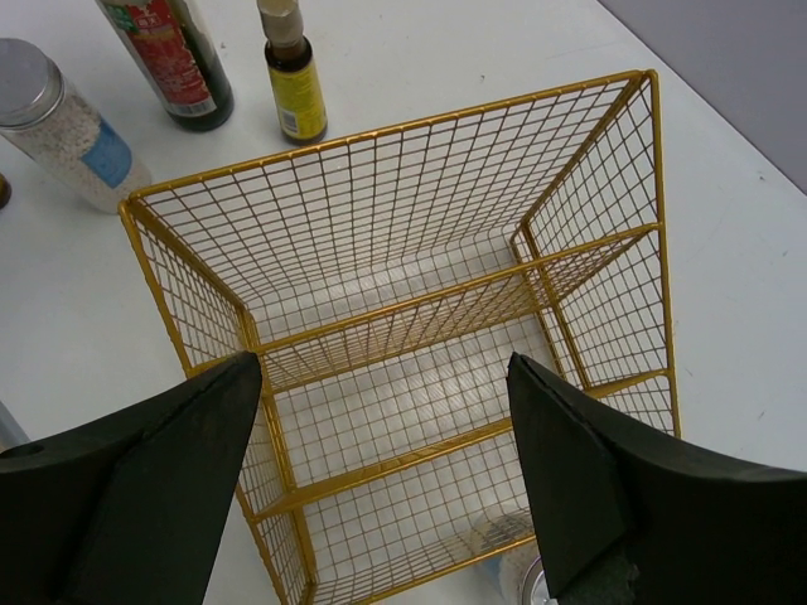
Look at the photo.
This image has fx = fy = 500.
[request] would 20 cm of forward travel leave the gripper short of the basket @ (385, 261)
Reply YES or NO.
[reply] YES
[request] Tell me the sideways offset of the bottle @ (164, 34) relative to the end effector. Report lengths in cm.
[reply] Close to 16.9 cm to the left.
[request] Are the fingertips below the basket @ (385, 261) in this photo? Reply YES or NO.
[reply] YES.
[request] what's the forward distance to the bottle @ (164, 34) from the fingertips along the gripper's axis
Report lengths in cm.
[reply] Still 29.5 cm.
